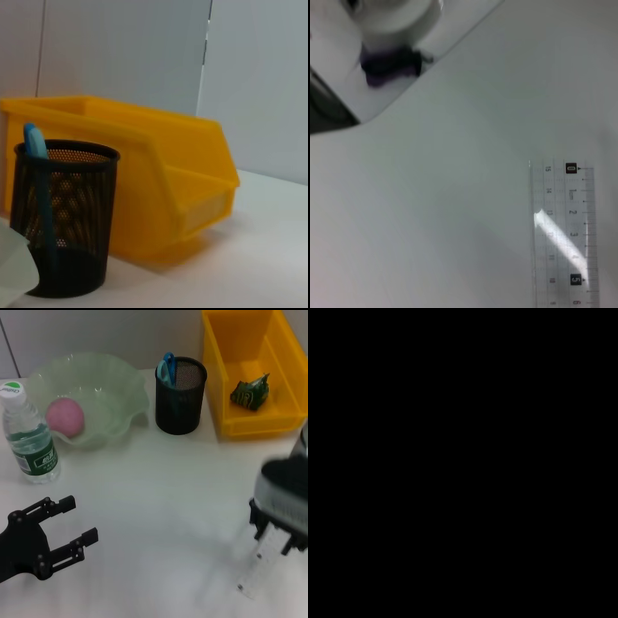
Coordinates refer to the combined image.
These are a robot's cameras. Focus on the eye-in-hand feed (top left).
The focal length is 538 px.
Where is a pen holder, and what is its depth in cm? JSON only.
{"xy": [65, 229], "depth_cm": 41.0}
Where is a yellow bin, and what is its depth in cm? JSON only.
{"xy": [163, 176], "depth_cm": 46.5}
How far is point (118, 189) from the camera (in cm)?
49.2
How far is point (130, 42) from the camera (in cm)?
74.0
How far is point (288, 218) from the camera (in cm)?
68.8
